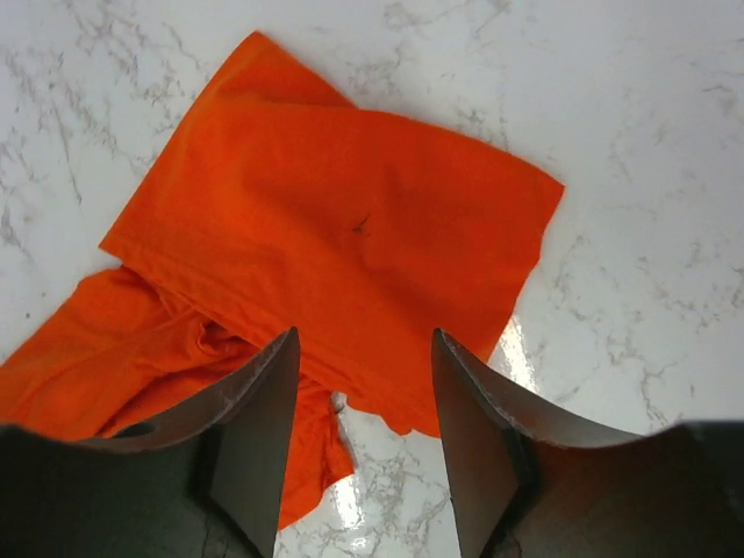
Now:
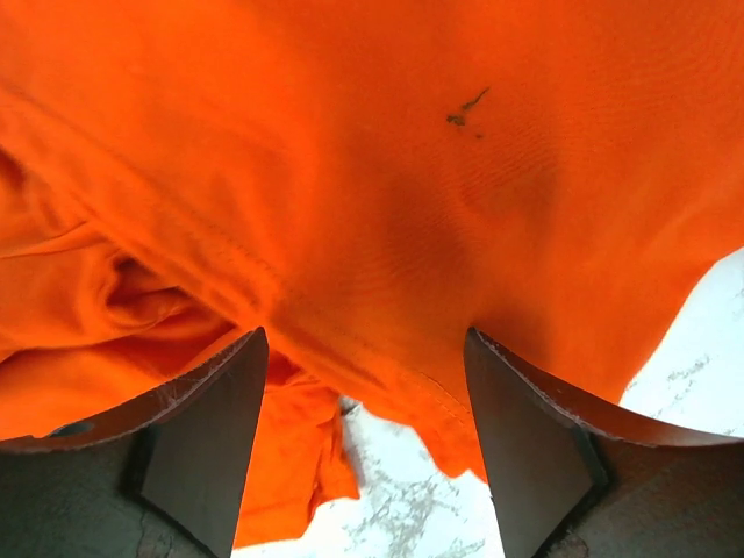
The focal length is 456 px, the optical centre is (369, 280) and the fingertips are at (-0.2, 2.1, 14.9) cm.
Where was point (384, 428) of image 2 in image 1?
[363, 420]
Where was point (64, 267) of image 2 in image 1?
[179, 330]
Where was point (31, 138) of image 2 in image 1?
[163, 272]
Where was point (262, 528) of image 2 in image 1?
[292, 508]
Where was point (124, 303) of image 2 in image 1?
[210, 343]
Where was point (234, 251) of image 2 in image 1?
[262, 311]
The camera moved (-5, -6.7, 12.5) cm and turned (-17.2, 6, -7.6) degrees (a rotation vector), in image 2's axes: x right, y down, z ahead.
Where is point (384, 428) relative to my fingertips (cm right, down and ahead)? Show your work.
In image 1: (363, 420)
Lens distortion: small
With the camera's turn undone = (363, 420) rotated by (17.2, -6, 7.6) degrees = (307, 275)
Disparity in y = 275 - 428 = -153 px
Pixels from centre = 275 - 280 = -5 px
Depth = (focal length * move down - pixels from centre * move ahead) / disparity = (456 * (-6.7) - (-5) * 12.5) / (-153) = (-3055.2 - (-62.5)) / (-153) = -2992.7 / (-153) = 19.6 cm
Right of the camera = (x - centre x) * depth / focal length = (384 - 369) * 19.6 / 456 = 0.6 cm
Down from the camera = (y - centre y) * depth / focal length = (428 - 280) * 19.6 / 456 = 6.4 cm
Offset = (right, down, depth) - fingertips = (0.6, 6.4, 19.6) - (-0.2, 2.1, 14.9) = (0.8, 4.3, 4.7) cm
Between the fingers? no
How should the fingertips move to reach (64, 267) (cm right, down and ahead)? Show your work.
In image 1: (179, 330)
Lens distortion: small
With the camera's turn undone = (179, 330) rotated by (17.2, -6, 7.6) degrees = (119, 160)
Disparity in y = 160 - 267 = -107 px
Pixels from centre = 160 - 280 = -120 px
Depth = (focal length * move down - pixels from centre * move ahead) / disparity = (456 * (-6.7) - (-120) * 12.5) / (-107) = (-3055.2 - (-1500)) / (-107) = -1555.2 / (-107) = 14.5 cm
Right of the camera = (x - centre x) * depth / focal length = (64 - 369) * 14.5 / 456 = -9.7 cm
Down from the camera = (y - centre y) * depth / focal length = (267 - 280) * 14.5 / 456 = -0.4 cm
Offset = (right, down, depth) - fingertips = (-9.7, -0.4, 14.5) - (-0.2, 2.1, 14.9) = (-9.5, -2.5, -0.4) cm
Between the fingers? no
